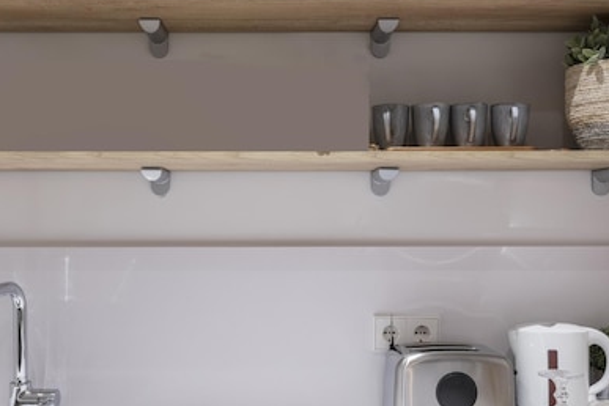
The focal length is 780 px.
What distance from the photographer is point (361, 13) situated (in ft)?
5.61

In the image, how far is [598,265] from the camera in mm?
1854

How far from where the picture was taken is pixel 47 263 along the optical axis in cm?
179

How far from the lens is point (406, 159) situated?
160 cm

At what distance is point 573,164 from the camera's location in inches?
66.9

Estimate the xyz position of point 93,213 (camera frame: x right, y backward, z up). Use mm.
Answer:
(-497, -1816, -24)

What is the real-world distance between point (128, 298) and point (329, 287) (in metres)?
0.47

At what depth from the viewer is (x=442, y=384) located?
1.60 meters

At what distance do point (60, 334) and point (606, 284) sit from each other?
50.5 inches

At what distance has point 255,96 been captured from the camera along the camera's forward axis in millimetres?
1617

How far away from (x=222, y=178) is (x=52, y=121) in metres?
0.42

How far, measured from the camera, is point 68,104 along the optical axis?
1592 mm

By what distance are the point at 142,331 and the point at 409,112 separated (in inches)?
31.0

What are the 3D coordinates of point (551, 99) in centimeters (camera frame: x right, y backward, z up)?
(59, -188, 25)

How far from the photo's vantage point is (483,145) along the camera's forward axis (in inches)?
65.9

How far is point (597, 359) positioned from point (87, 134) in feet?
3.95

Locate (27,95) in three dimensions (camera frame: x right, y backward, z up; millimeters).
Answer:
(-571, -1588, 222)

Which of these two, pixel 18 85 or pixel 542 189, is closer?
pixel 18 85

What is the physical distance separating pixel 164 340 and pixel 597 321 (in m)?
1.01
